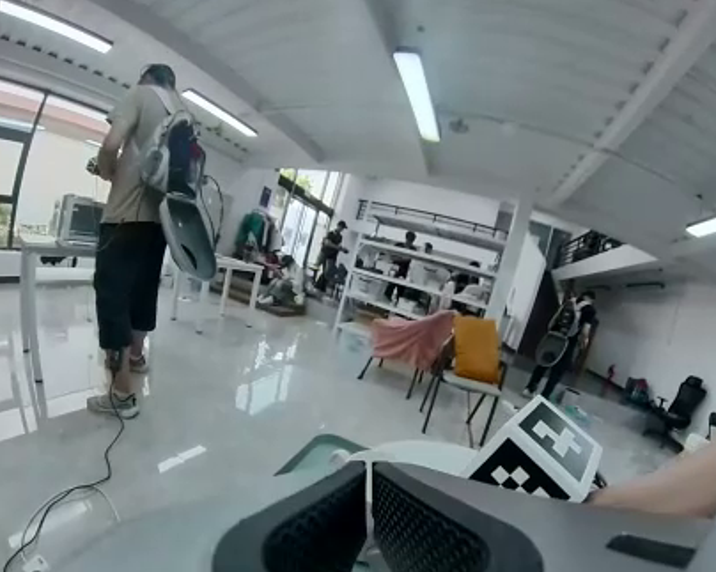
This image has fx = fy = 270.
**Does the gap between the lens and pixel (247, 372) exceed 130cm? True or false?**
true

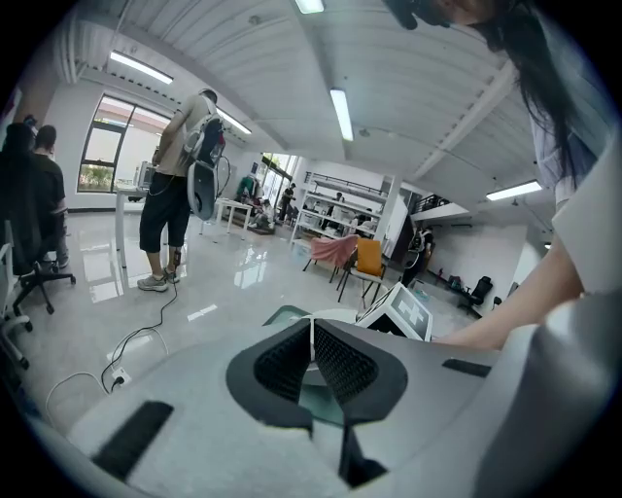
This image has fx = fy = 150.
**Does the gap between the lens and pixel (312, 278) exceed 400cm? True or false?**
false

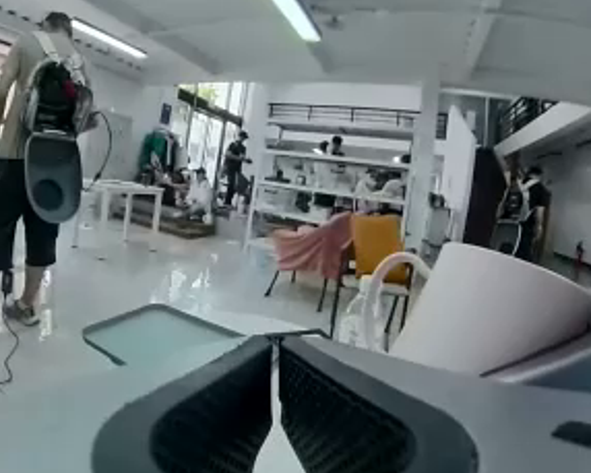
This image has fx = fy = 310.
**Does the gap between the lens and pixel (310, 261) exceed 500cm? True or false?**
false

